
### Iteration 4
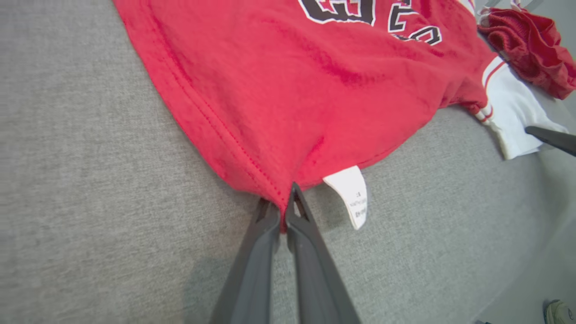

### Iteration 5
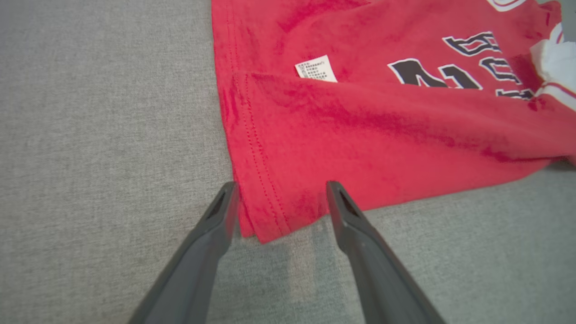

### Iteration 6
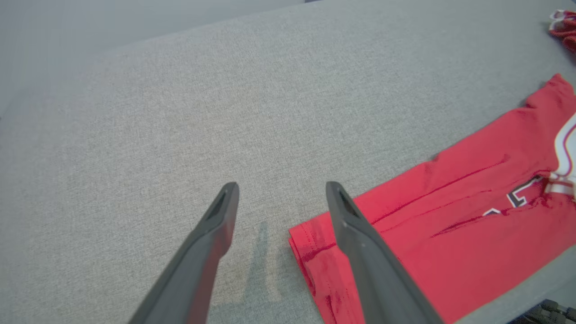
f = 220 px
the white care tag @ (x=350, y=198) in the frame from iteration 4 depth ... 115 millimeters
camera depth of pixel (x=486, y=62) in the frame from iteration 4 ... 255 millimeters
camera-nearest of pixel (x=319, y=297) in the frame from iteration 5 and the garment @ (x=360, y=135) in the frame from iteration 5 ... pixel (x=319, y=297) in the frame from iteration 5
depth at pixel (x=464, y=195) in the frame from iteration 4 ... 181 millimeters
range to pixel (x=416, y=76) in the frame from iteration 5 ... 178 millimeters
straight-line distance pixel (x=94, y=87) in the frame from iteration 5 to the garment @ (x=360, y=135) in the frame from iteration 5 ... 179 millimeters
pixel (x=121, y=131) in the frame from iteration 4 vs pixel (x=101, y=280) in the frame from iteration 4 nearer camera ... pixel (x=101, y=280) in the frame from iteration 4
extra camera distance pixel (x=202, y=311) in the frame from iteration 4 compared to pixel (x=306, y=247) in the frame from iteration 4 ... 25 millimeters
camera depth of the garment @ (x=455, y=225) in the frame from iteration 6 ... 204 millimeters
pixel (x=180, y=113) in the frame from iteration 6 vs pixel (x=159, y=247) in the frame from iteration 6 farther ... pixel (x=180, y=113) in the frame from iteration 6
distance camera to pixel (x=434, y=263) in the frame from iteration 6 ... 192 millimeters
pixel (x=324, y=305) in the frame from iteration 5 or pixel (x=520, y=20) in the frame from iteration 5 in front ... pixel (x=324, y=305) in the frame from iteration 5
